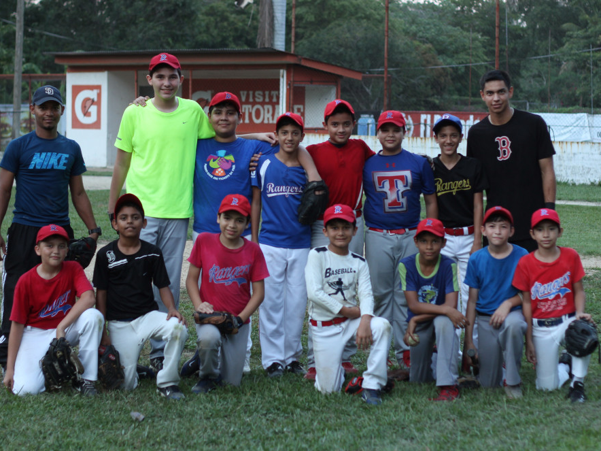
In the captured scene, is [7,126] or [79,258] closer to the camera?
[79,258]

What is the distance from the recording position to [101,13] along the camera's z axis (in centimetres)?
3984

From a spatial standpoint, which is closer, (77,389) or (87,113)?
(77,389)

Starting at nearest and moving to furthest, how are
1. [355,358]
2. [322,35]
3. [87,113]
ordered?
[355,358] → [87,113] → [322,35]

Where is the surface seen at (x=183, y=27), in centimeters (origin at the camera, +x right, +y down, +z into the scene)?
(-628, -1059, 3853)

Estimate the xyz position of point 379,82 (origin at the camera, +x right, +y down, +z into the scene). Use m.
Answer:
(3.98, -7.18, 36.38)

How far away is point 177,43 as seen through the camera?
127 feet

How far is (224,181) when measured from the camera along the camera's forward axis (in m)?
5.07

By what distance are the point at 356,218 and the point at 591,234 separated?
6.93m

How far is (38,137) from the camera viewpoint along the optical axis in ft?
16.1

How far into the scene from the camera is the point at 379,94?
35.8m

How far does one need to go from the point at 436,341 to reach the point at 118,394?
6.59 ft

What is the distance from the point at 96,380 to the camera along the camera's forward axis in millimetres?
4454

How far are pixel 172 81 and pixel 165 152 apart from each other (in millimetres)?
502

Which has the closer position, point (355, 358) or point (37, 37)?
point (355, 358)

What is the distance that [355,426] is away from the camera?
3.95 m

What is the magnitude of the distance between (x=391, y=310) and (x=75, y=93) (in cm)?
2332

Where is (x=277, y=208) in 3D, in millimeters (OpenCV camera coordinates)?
(-162, -118, 4986)

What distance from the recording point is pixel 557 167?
58.8 feet

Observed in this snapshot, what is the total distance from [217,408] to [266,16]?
20.1 meters

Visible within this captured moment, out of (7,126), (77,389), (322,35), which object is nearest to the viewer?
(77,389)

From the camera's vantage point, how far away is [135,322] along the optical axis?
15.4 ft

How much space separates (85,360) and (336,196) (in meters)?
2.00
